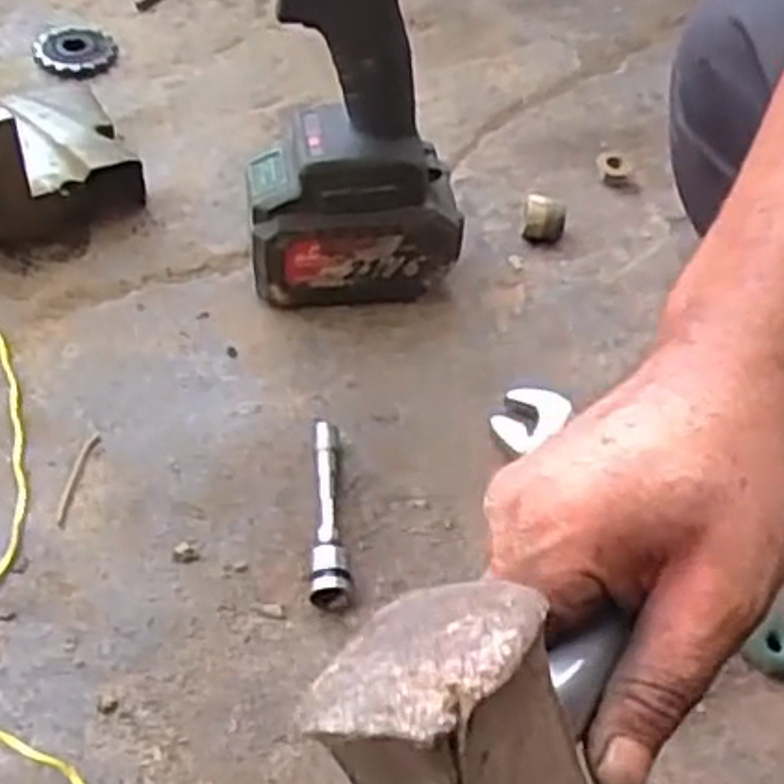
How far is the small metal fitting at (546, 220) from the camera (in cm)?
68.5
